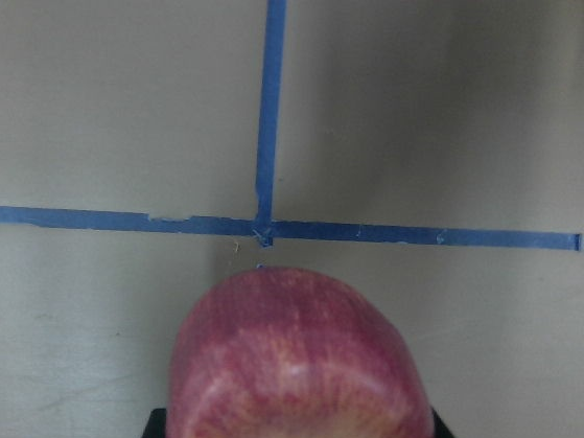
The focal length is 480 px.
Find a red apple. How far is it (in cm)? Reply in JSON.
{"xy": [299, 402], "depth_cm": 11.8}
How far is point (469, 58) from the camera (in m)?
0.267
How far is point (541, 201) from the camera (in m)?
0.287
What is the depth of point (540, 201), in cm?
28.7
